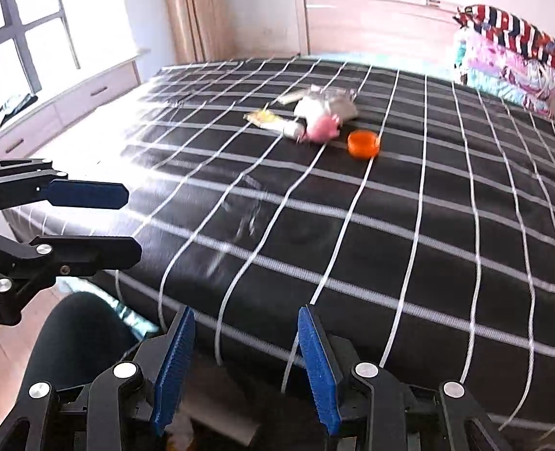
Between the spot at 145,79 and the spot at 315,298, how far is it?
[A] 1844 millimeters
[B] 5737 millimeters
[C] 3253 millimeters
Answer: [A]
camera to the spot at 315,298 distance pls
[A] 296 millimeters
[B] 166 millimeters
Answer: [B]
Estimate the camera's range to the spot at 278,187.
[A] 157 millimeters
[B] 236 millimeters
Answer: [B]
